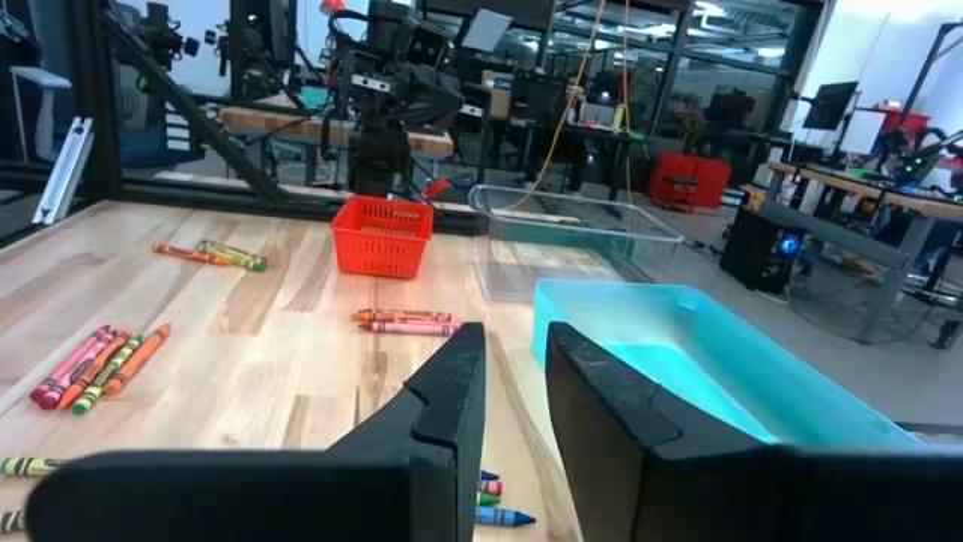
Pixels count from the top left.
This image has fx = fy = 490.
Does the blue crayon at pixel (x=489, y=517) need to move down or up in the image so that it reaches the pink crayon at pixel (x=75, y=356)?
=> up
The pink crayon at pixel (x=75, y=356) stays still: does the gripper need to go right to line up with it?
=> No.
From the viewpoint of the camera, is the pink crayon at pixel (x=75, y=356) to the right or left of the blue crayon at pixel (x=489, y=517)?
=> left
